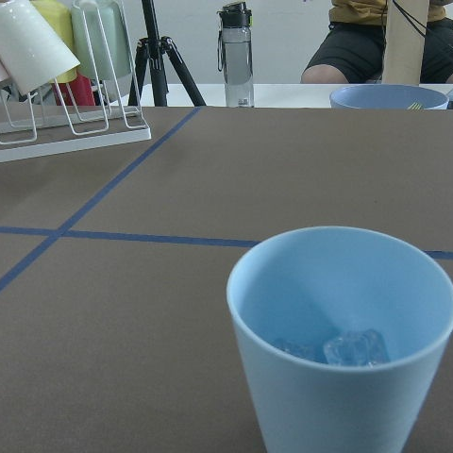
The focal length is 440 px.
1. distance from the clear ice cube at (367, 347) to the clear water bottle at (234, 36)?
911 mm
